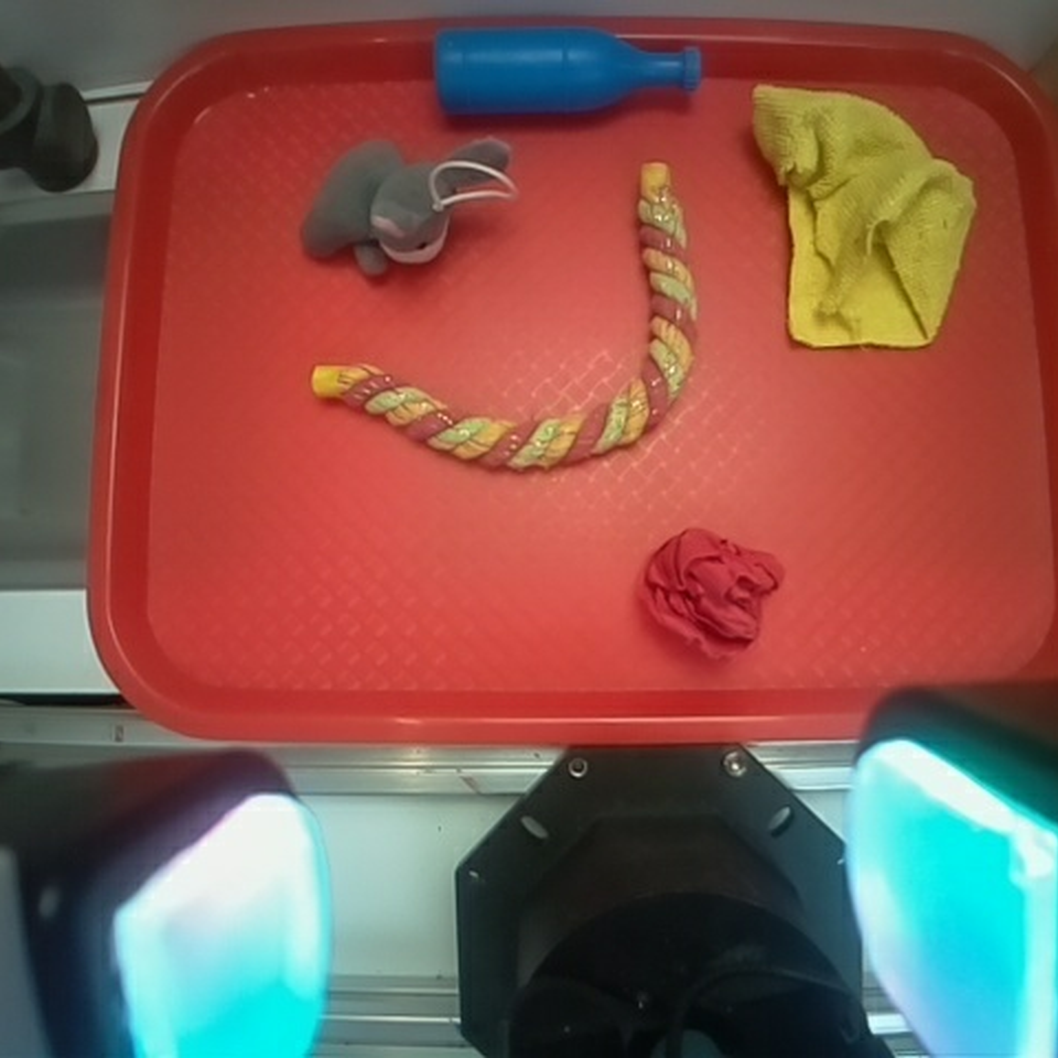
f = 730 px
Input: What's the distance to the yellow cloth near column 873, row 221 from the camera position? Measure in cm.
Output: From the lens, the yellow cloth near column 873, row 221 is about 27.1 centimeters away.
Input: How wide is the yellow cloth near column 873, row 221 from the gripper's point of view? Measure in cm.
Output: A gripper closing on the yellow cloth near column 873, row 221 needs an opening of about 7.1 centimeters.
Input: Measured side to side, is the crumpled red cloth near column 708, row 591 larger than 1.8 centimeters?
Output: yes
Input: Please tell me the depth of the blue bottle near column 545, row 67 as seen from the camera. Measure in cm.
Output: Along the camera's viewing axis, the blue bottle near column 545, row 67 is 27.4 centimeters out.
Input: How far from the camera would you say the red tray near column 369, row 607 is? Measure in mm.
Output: The red tray near column 369, row 607 lies at roughly 284 millimeters from the camera.
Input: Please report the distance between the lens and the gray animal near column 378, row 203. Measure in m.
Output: Seen from the camera, the gray animal near column 378, row 203 lies at a depth of 0.254 meters.
